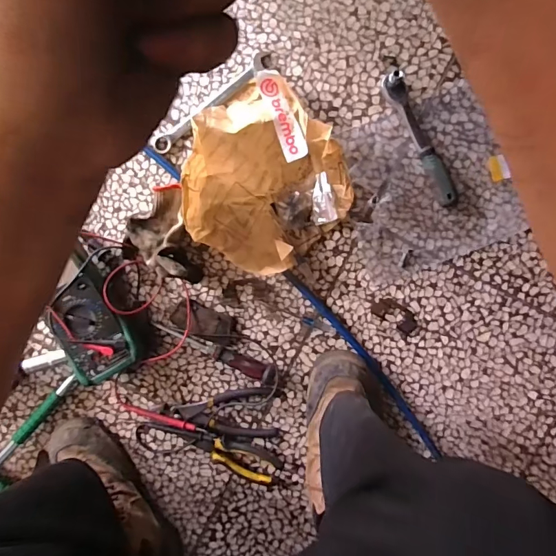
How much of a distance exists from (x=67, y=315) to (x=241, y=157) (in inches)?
12.73

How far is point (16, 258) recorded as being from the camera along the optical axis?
0.15 metres

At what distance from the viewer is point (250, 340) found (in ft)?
2.08

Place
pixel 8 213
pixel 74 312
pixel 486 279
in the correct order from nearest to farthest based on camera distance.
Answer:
pixel 8 213 < pixel 74 312 < pixel 486 279

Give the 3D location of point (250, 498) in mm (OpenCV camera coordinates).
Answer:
(-44, 348, 662)

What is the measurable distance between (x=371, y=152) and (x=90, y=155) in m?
0.53

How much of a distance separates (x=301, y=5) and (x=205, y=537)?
82.0 centimetres

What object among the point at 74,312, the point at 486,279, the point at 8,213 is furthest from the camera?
the point at 486,279

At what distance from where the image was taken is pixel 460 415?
0.65 metres

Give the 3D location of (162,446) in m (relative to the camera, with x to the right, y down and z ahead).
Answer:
(-0.183, 0.264, 0.653)

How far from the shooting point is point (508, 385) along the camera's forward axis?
64.4 cm

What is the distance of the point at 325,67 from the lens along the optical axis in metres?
0.59

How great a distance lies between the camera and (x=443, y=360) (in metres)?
0.64

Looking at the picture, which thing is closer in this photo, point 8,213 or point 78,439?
point 8,213

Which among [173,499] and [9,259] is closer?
[9,259]

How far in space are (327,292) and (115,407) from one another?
1.230 ft

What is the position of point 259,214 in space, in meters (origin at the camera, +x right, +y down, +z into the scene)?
(-0.028, -0.093, 0.600)

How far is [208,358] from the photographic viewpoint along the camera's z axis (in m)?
0.64

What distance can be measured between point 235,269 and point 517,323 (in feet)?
1.40

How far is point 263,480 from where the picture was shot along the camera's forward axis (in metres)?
0.64

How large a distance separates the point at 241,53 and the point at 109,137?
53.3cm

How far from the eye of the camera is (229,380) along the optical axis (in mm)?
641
